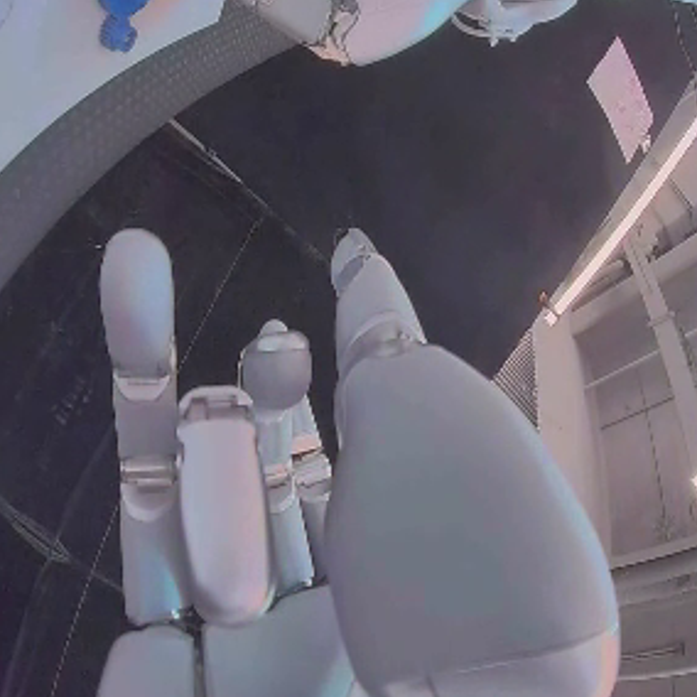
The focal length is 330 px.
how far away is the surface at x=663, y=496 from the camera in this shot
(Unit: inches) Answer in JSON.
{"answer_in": 63}
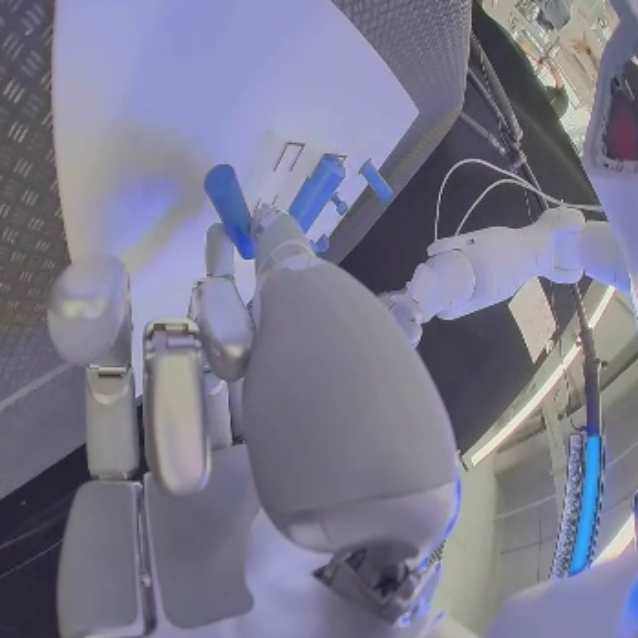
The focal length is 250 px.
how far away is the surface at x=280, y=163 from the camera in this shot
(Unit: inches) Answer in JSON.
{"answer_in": 5}
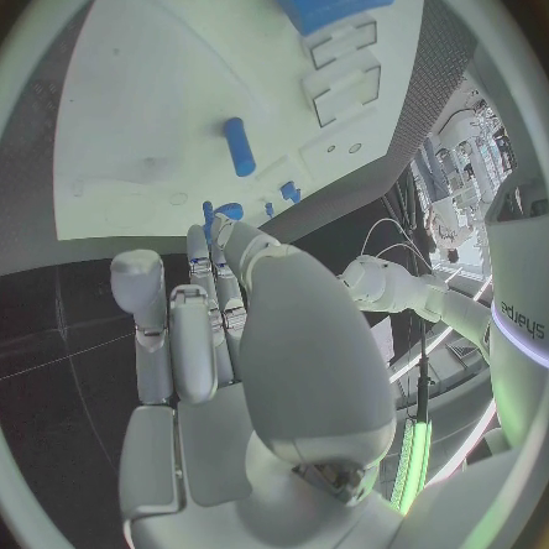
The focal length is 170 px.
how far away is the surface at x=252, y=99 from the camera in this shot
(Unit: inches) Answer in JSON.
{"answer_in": 4}
